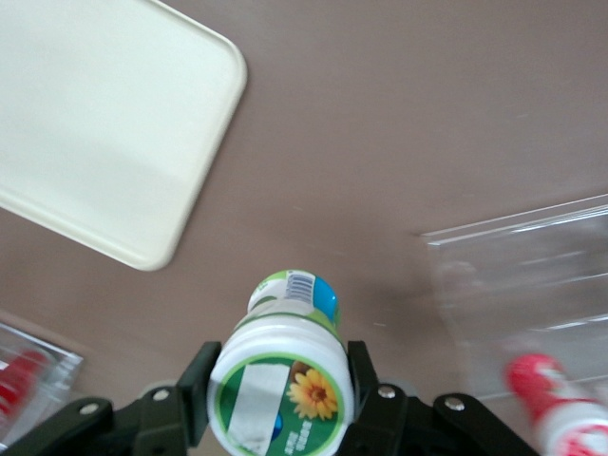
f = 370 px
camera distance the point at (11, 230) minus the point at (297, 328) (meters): 0.28
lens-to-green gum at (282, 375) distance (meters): 0.13
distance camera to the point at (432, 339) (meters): 0.45
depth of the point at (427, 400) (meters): 0.47
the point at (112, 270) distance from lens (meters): 0.43
